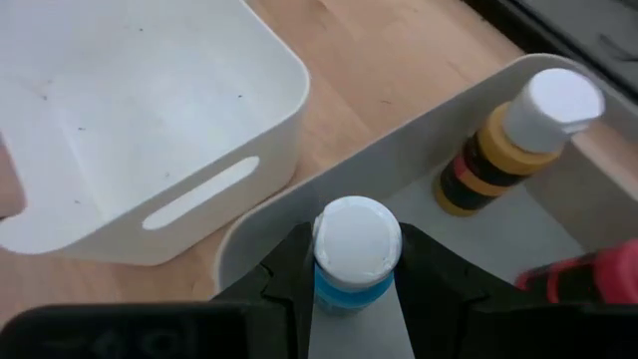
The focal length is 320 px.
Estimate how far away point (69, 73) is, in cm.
23.2
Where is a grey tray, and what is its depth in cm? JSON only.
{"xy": [513, 234], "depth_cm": 19.9}
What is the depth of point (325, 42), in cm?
27.0
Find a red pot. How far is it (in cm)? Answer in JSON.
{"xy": [598, 274], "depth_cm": 12.6}
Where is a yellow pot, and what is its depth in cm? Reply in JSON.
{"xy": [517, 140], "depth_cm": 13.2}
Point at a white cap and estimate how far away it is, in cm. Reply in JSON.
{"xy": [357, 238], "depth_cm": 8.7}
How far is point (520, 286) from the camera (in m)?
0.176
